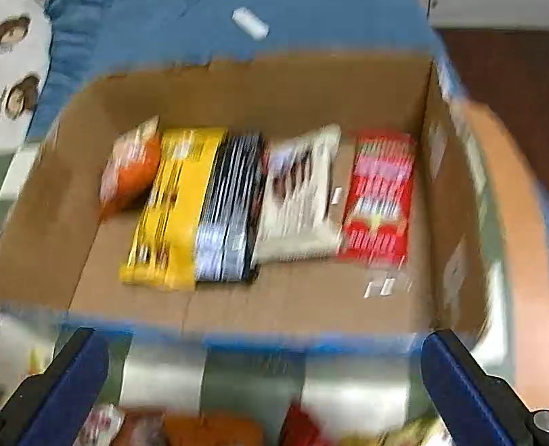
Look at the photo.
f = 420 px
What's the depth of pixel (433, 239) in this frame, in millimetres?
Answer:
Roughly 321 mm from the viewpoint.
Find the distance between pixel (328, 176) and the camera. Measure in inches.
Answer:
That's 13.5 in.
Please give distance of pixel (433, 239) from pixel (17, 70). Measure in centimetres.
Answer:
roughly 129.2 cm
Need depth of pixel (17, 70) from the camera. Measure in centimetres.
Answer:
Around 106.8 cm.
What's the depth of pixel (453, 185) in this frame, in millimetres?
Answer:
Approximately 276 mm.
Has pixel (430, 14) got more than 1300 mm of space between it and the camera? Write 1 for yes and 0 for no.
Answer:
1
